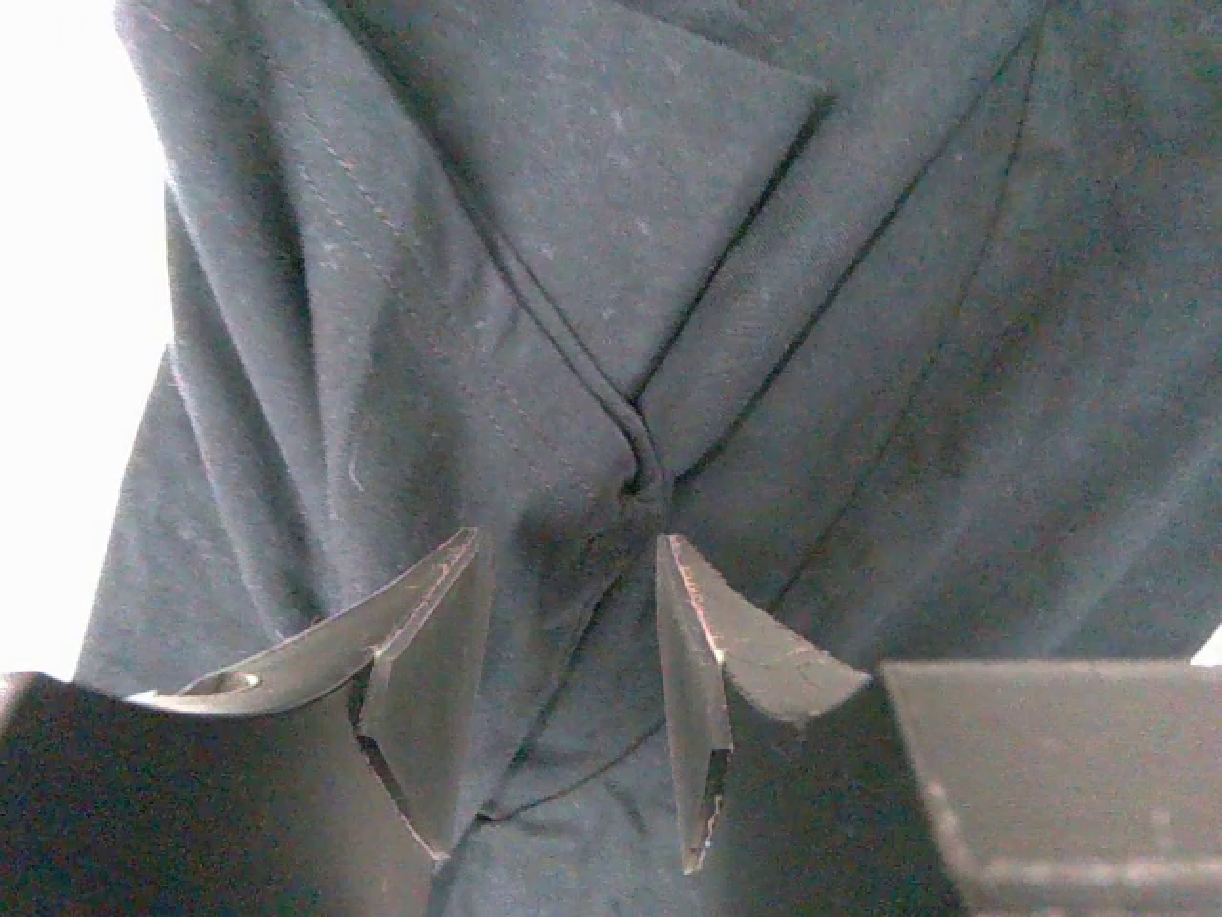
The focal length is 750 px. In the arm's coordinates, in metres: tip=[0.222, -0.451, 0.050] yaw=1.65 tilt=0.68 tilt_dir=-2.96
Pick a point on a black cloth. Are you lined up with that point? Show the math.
Black cloth: at (829, 291)
Going straight down, the gripper lands at: (581, 521)
Error right in the picture ≈ 0.052 m
Error up in the picture ≈ 0.050 m
Picture right, in the arm's axes = (cos(yaw), sin(yaw)) = (cos(1.65), sin(1.65)) = (-0.079, 0.997)
Picture up, in the arm's axes = (-sin(yaw), cos(yaw)) = (-0.997, -0.079)
Move = error right · picture right + error up · picture up = 0.052 · (-0.079, 0.997) + 0.050 · (-0.997, -0.079) = (-0.054, 0.048) m
Goal = tip + move = (0.222, -0.451) + (-0.054, 0.048) = (0.168, -0.403) m
Length of the move = √((-0.054)² + 0.048²) = 0.072 m
Lined up (within 0.02 m)? 0.072 ≥ 0.02, so no
